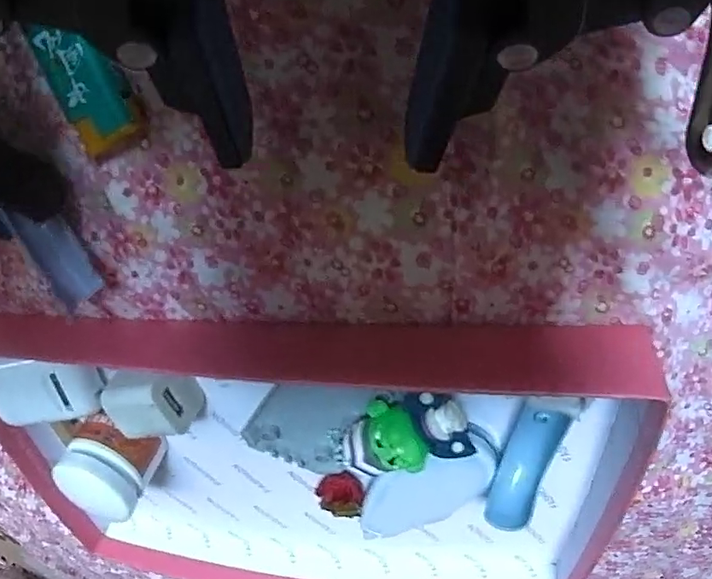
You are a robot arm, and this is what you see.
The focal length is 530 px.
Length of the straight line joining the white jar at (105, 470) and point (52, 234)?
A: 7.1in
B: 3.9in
B
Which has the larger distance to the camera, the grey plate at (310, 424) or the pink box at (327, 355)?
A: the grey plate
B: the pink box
A
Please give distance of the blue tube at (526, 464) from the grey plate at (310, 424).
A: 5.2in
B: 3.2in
B
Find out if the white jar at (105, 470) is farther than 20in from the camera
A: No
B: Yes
A
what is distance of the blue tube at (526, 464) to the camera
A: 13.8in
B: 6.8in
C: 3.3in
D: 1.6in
B
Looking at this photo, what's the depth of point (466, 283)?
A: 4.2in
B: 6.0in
B
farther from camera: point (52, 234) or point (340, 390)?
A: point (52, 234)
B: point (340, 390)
B
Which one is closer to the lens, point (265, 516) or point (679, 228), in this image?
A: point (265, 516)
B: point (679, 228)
B
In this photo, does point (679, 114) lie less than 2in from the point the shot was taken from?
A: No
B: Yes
A
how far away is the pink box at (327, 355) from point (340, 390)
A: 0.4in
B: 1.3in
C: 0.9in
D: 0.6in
B
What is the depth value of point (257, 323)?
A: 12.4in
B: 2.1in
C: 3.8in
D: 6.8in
D
